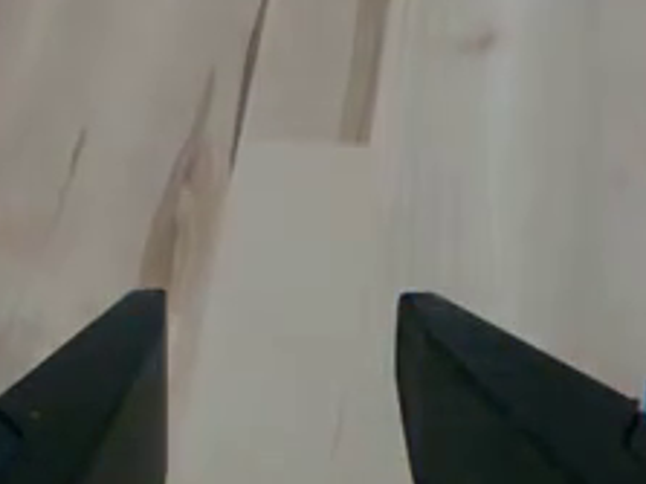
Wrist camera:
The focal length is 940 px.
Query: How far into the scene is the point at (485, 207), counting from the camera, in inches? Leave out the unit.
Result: 11.9
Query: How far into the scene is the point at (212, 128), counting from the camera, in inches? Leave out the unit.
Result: 12.6
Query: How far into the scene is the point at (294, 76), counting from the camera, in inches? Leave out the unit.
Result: 12.9
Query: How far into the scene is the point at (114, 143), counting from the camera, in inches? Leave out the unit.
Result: 12.6
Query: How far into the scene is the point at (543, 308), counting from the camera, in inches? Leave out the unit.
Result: 11.3
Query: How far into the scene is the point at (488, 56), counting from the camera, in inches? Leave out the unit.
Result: 12.8
